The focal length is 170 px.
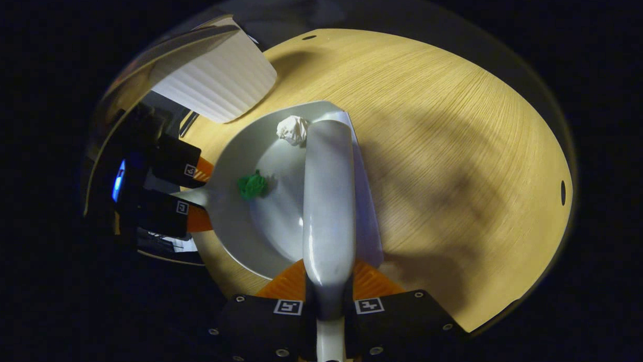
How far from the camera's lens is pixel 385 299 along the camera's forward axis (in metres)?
0.062

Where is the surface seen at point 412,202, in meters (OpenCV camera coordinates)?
(0.093, 0.024, 0.150)

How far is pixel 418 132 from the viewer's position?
160mm

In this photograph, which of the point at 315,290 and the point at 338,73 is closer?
the point at 315,290

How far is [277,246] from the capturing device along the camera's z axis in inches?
7.16

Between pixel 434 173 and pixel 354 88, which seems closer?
pixel 434 173

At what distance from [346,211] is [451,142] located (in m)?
0.158

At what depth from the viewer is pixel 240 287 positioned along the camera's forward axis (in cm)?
20.7

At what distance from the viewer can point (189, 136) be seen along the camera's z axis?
37.6 centimetres

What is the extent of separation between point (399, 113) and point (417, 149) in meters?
0.058

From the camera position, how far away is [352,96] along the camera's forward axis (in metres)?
0.199

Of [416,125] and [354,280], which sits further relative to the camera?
[416,125]

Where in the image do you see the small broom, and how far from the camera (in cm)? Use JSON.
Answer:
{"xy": [327, 202], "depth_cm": 10.2}

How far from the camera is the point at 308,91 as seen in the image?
0.229 meters

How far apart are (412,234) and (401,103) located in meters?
0.179

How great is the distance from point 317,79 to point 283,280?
303 millimetres

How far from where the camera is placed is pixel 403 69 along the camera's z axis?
183mm

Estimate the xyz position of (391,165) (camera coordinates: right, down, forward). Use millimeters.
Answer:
(74, -19, 165)
